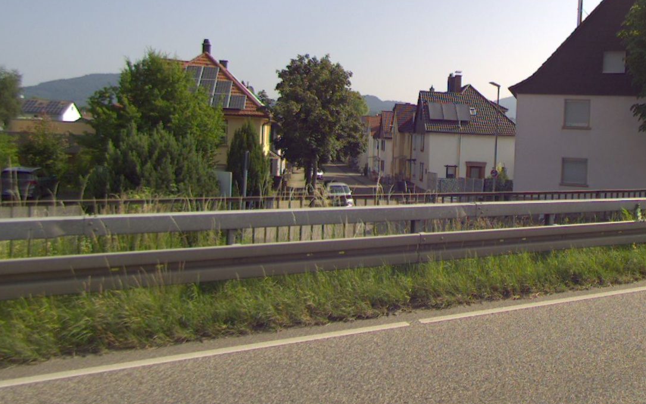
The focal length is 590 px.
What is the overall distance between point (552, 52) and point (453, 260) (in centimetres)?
2591

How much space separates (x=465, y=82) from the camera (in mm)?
54791

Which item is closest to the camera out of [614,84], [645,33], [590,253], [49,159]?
[590,253]

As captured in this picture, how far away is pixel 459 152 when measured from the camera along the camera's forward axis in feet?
171

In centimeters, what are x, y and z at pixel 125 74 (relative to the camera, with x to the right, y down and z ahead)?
(-954, -608, 3042)

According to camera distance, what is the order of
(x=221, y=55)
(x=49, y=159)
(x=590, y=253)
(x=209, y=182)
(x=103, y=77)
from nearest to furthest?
1. (x=590, y=253)
2. (x=209, y=182)
3. (x=103, y=77)
4. (x=49, y=159)
5. (x=221, y=55)

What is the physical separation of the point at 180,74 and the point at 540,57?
60.9ft

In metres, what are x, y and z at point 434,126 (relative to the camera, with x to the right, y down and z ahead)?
(9.91, -6.45, 51.26)

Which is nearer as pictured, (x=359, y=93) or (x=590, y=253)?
(x=590, y=253)

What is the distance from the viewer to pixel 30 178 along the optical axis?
28423 mm

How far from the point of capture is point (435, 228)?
23.7ft

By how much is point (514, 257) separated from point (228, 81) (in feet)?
112

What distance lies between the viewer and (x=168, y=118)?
1189 inches

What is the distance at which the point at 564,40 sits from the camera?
28.4m

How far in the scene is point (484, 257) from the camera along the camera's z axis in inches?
262

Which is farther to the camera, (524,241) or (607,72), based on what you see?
(607,72)

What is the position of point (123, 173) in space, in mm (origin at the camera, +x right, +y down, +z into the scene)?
(-5294, -778, 16937)

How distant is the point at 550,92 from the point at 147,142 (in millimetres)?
21003

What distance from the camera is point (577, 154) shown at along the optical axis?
1136 inches

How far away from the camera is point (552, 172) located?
2943 cm

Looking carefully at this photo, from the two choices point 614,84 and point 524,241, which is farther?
point 614,84

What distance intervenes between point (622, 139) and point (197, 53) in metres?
27.3

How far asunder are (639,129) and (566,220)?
2302 cm
